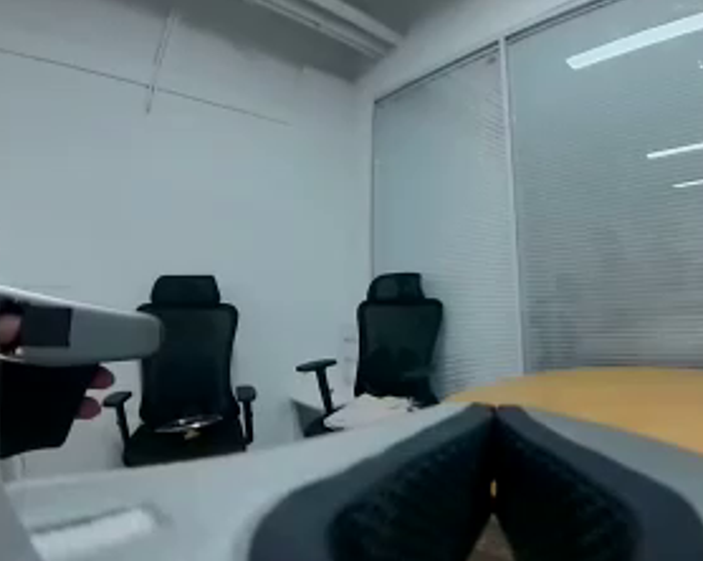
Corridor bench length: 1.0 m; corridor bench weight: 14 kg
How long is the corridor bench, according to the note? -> The corridor bench is 1.0 m long.
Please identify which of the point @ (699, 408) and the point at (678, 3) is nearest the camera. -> Between the point @ (699, 408) and the point at (678, 3), the one closer to the camera is the point @ (699, 408).
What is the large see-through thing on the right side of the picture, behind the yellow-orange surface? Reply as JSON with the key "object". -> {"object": "glass partition"}
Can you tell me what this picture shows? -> A gripper's dark jaws are in the foreground of an office-like room, with two black office chairs against a white wall, a glass partition on the right, and part of a hand holding a grey and black device on the left.
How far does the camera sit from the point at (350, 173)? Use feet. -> Seen from the camera, the point at (350, 173) lies at a depth of 8.9 feet.
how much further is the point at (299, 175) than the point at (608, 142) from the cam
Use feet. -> The depth of the point at (299, 175) exceeds that of the point at (608, 142) by 4.3 feet.
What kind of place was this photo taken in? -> It looks like an office or meeting room.
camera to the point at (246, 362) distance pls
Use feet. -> The estimated depth of the point at (246, 362) from the camera is 7.7 feet.
